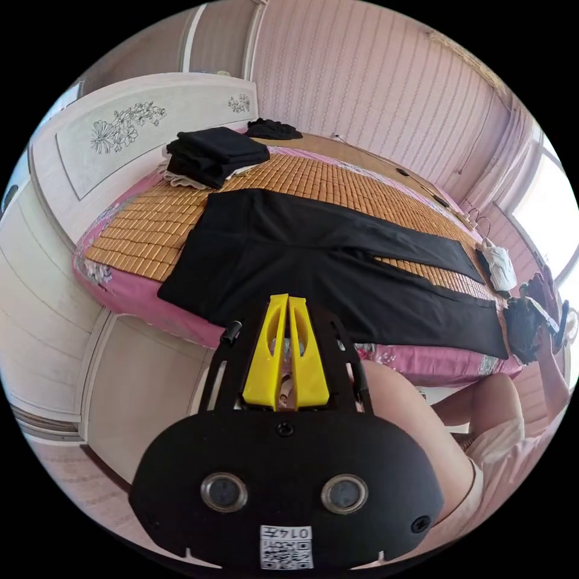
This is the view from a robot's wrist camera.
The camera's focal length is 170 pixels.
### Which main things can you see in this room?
A bed, a woven mat, black trousers, folded clothes, a curtain and a yellow-tipped gripper.

### Work out how far the bed near 145,223 is from the camera's viewpoint.
Approximately 340 mm.

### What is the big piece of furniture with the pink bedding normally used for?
It is a bed, normally used for sleeping or resting.

### Pixel 430,258 or pixel 312,294, farther from camera?
Pixel 430,258.

### Distance of pixel 407,287 from the lens?
Approximately 357 mm.

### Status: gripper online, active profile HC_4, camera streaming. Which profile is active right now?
The active profile is HC_4.

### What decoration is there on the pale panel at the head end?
It has a floral design on it.

